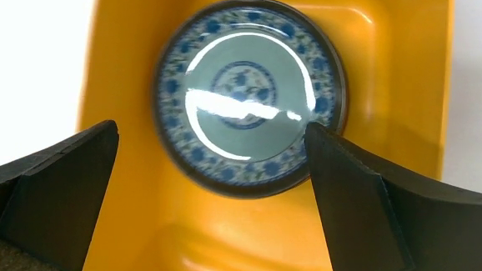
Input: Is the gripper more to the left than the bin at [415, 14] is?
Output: Yes.
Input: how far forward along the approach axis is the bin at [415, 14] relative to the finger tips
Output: 7.7 centimetres.
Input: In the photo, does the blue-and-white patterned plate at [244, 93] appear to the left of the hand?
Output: No.
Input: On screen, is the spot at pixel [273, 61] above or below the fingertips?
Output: Above.
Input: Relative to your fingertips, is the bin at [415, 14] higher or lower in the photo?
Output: Higher.
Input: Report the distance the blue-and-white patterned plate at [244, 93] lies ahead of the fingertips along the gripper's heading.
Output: 8.0 centimetres.
